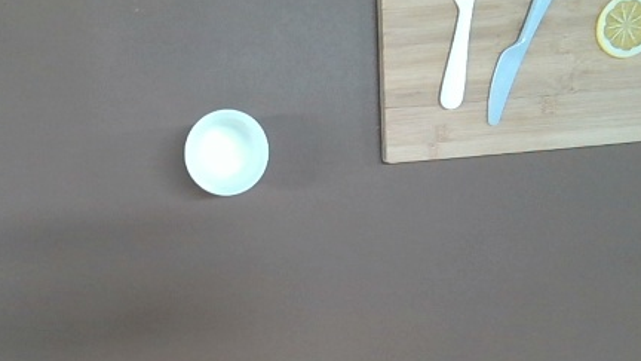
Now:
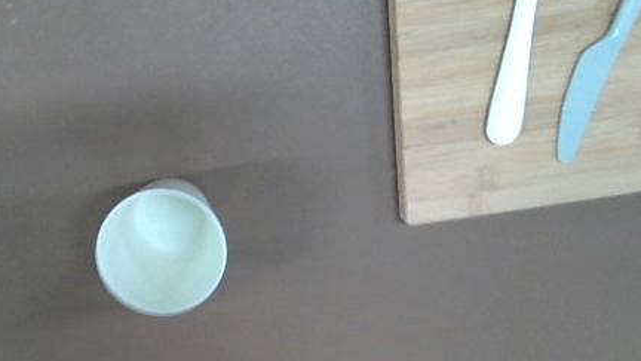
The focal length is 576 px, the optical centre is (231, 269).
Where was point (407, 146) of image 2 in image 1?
[388, 107]
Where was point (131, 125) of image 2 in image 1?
[206, 83]
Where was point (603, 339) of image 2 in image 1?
[526, 260]
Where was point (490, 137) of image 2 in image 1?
[443, 104]
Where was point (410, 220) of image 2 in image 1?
[389, 159]
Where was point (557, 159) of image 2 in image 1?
[488, 123]
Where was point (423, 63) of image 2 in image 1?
[399, 52]
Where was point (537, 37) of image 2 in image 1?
[472, 41]
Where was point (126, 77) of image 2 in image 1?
[206, 51]
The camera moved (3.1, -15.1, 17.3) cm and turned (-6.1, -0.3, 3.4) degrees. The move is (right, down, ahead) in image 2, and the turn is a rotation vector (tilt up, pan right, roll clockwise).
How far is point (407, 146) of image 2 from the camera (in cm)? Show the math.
In image 1: (388, 107)
Lens distortion: small
Without the rotation = (388, 107) rotated by (6.1, 0.3, -3.4) degrees = (385, 29)
Disparity in y = 29 − 146 = -117 px
Pixels from centre = 29 − 269 = -240 px
Depth = (focal length × move down − pixels from centre × move ahead) / disparity = (576 × (-15.1) − (-240) × 17.3) / (-117) = (-8697.6 − (-4152)) / (-117) = -4545.6 / (-117) = 38.9 cm
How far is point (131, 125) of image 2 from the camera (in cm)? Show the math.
In image 1: (206, 83)
Lens distortion: small
Without the rotation = (206, 83) rotated by (6.1, 0.3, -3.4) degrees = (195, 15)
Disparity in y = 15 − 125 = -110 px
Pixels from centre = 15 − 269 = -254 px
Depth = (focal length × move down − pixels from centre × move ahead) / disparity = (576 × (-15.1) − (-254) × 17.3) / (-110) = (-8697.6 − (-4394.2)) / (-110) = -4303.4 / (-110) = 39.1 cm
